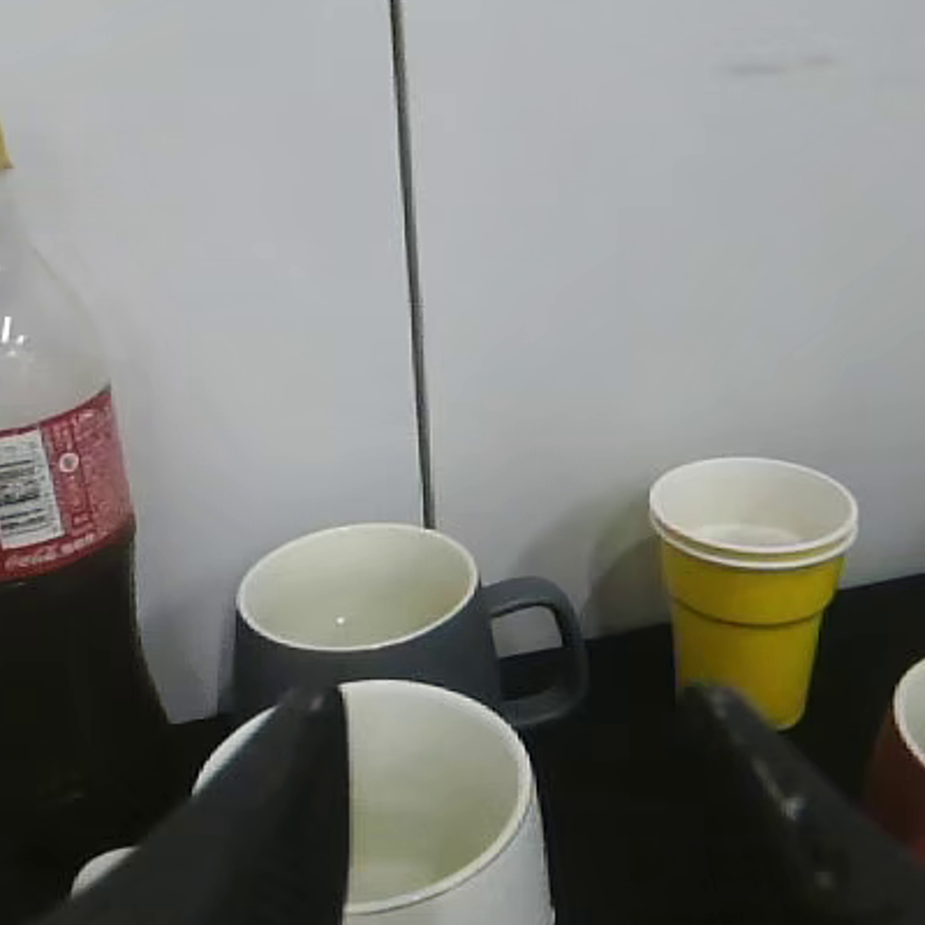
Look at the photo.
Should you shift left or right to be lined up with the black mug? Left
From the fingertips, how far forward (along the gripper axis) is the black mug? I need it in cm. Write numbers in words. Twenty-four centimetres
